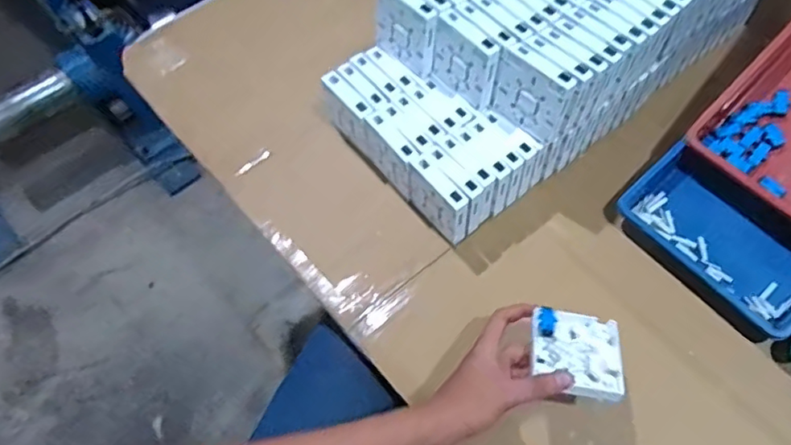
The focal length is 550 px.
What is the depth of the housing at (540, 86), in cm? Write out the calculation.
Opposite edges: (497, 69), (567, 114)
Actual size ≈ 9.7 cm
Apparent size = √((567 − 497)² + (114 − 69)²) = 83 px
Depth = focal length × actual size ÷ apparent size = 550 × 9.7 ÷ 83 = 64.3 cm
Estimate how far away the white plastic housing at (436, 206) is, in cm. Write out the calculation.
Opposite edges: (410, 170), (467, 228)
Actual size ≈ 9.8 cm
Apparent size = √((467 − 410)² + (228 − 170)²) = 81 px
Depth = focal length × actual size ÷ apparent size = 550 × 9.8 ÷ 81 = 66.5 cm
